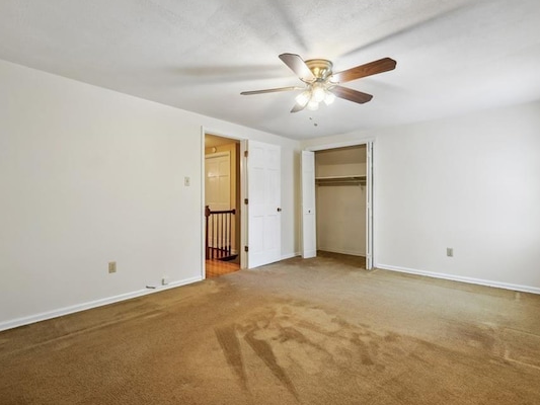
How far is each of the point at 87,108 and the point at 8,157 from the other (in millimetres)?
851

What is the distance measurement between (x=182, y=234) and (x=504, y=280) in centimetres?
422

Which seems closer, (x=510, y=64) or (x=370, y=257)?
(x=510, y=64)

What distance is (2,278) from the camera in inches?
97.7

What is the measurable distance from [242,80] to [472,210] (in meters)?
3.50

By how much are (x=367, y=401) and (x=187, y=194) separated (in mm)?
3067

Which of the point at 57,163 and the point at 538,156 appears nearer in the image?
the point at 57,163

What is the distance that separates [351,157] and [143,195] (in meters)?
4.15

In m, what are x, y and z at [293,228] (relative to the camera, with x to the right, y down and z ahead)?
(0.46, 0.51, 5.81)

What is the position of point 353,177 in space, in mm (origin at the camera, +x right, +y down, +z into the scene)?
(1635, -490, 5823)

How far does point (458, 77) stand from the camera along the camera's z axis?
2870 millimetres

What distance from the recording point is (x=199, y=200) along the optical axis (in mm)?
4048

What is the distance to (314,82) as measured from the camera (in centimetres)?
247

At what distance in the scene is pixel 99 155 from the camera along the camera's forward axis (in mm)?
3085

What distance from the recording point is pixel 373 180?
481 centimetres

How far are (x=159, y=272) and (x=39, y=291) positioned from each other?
122 cm

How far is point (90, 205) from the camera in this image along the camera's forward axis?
9.90 ft

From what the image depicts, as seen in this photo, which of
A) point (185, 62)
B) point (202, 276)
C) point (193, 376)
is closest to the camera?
point (193, 376)

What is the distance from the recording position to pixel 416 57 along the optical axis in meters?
2.44

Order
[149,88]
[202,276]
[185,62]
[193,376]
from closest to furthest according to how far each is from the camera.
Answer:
[193,376] < [185,62] < [149,88] < [202,276]

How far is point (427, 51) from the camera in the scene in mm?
2345

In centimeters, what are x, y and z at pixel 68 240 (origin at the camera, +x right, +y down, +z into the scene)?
(-201, 38, 286)

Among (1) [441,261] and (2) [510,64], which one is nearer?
(2) [510,64]
